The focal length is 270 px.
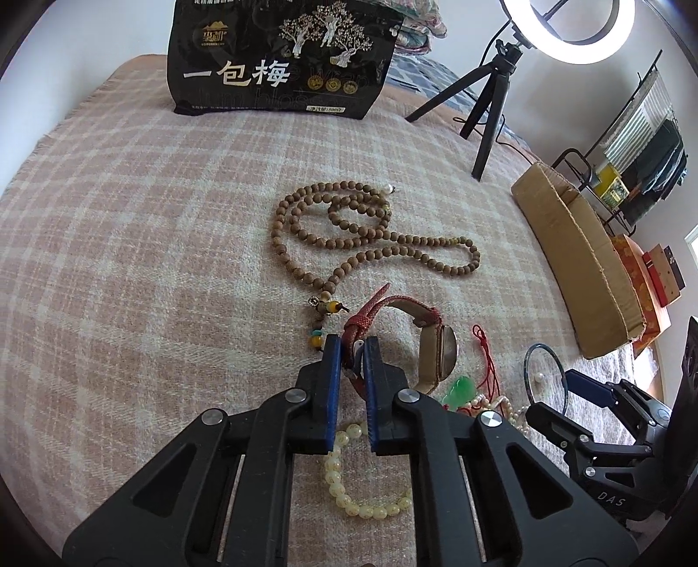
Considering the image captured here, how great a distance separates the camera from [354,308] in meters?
0.157

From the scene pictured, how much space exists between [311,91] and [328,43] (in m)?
0.059

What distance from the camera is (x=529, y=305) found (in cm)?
20.9

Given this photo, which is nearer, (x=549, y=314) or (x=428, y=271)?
(x=428, y=271)

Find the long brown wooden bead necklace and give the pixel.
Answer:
(349, 236)

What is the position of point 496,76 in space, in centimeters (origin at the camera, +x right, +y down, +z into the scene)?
(19.0, -25.7, 23.8)

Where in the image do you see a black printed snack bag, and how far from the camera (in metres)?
(278,62), 0.202 metres

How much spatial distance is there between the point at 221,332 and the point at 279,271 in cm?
4.9

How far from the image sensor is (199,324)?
12.2 centimetres

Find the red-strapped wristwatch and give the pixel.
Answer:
(419, 345)

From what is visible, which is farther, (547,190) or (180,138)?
(547,190)

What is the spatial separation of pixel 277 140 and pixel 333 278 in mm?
149

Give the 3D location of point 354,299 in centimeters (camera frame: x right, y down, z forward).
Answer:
(0.3, 1.5, 16.0)

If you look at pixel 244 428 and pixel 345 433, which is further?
pixel 345 433

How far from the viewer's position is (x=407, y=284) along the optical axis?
6.98 inches

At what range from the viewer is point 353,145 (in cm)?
24.9

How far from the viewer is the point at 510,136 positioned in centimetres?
60.1

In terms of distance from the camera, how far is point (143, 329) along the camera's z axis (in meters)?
0.109

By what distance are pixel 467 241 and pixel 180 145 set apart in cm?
26.5

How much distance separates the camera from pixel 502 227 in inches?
10.27
